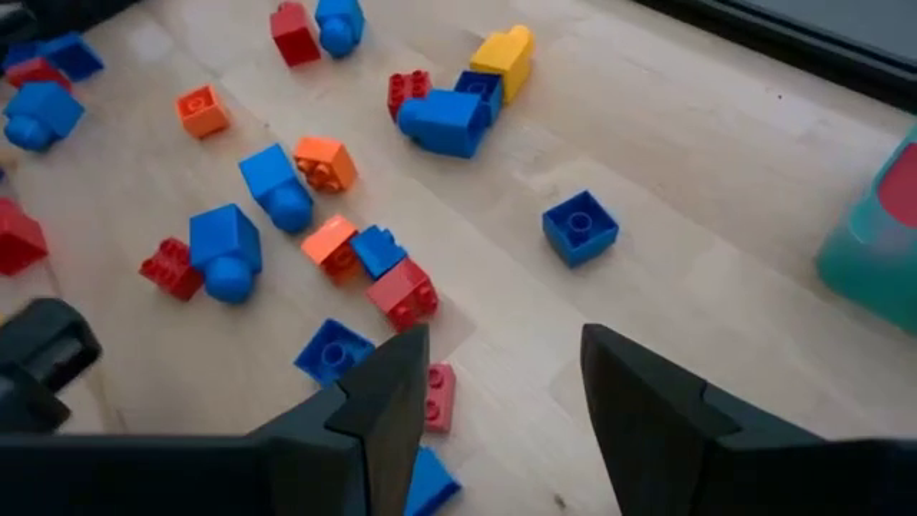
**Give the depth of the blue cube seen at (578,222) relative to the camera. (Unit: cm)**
Approx. 27.5 cm.

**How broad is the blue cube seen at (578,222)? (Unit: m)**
Approx. 0.036 m.

